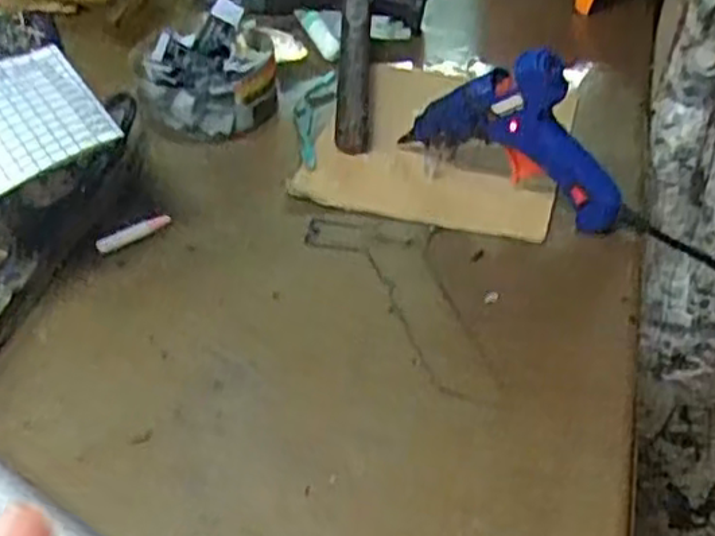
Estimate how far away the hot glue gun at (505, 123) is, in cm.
48.9
